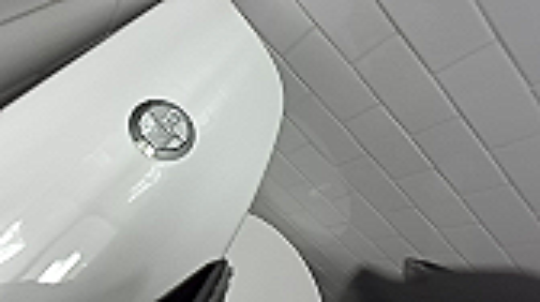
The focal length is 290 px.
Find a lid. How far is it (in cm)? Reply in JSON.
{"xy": [268, 268], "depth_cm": 70.8}
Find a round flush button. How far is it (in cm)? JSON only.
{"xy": [162, 130], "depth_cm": 25.7}
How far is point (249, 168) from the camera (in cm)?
30.2
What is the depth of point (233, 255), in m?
0.66
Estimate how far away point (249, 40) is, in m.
0.39
